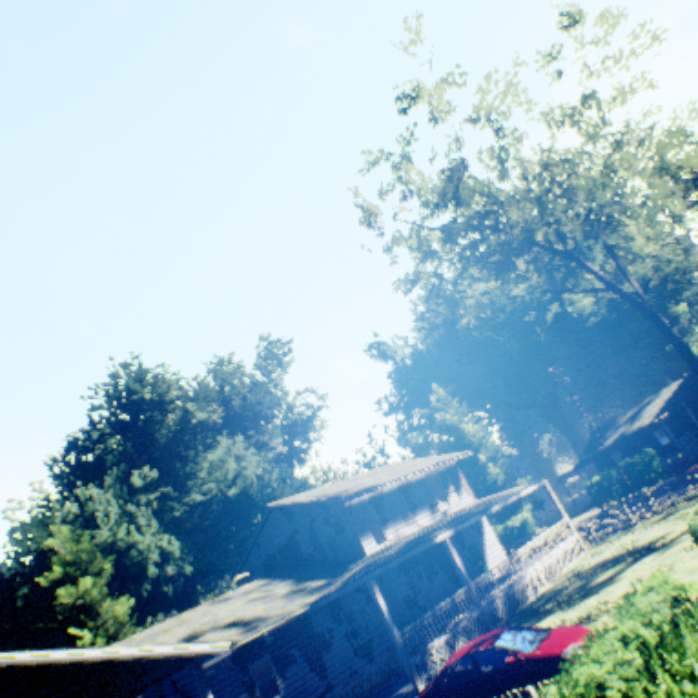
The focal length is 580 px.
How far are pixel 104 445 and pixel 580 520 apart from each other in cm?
4338

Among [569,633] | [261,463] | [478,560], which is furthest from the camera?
[261,463]

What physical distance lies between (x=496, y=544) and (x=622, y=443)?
2988 centimetres

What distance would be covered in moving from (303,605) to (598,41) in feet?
82.4

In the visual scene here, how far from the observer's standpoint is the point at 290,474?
47.1 m

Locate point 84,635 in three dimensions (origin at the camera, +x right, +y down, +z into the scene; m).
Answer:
(-15.61, 17.02, 36.28)

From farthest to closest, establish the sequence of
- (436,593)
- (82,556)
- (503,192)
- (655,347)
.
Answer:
(655,347)
(82,556)
(436,593)
(503,192)

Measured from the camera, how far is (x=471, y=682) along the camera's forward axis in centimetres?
1439

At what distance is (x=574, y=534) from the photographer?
31.8 m

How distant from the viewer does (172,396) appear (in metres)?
48.9

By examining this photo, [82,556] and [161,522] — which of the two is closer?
[82,556]

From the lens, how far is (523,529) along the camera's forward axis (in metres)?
53.7

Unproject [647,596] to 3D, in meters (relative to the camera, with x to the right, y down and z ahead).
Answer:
(5.16, 4.26, 9.87)

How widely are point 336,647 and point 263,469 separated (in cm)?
2069

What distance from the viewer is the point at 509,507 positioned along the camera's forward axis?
59.8 metres

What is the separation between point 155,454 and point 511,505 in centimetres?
3496

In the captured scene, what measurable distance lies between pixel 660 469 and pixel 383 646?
30.0 meters

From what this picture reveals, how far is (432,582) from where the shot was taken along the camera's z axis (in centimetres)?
3081

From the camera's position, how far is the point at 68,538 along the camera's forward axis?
37470mm

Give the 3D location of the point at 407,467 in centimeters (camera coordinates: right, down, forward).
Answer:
(368, 728, 3595)

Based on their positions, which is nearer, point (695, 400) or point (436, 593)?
point (436, 593)

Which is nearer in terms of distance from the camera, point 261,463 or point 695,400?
point 261,463

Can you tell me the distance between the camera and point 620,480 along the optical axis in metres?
47.2
